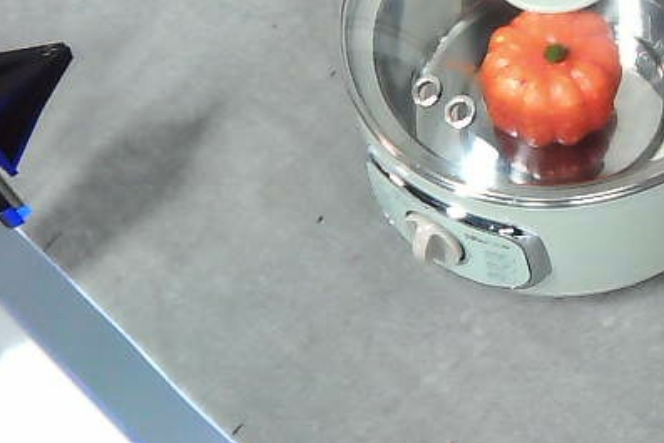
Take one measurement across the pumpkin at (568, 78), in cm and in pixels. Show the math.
True size ≈ 8.1 cm
Edge pixels: (477, 77), (619, 80)
Size in the image = √((619 - 477)² + (80 - 77)²) = 142 px
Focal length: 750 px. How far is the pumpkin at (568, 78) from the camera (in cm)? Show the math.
Depth = focal length × true size / size in the image = 750 × 8.1 / 142 = 42.8 cm
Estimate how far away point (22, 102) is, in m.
0.464
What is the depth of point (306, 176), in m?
0.553
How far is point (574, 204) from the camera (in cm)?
36.0
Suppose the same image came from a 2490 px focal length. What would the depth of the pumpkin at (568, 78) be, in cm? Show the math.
Depth = focal length × true size / size in the image = 2490 × 8.1 / 142 = 142.0 cm
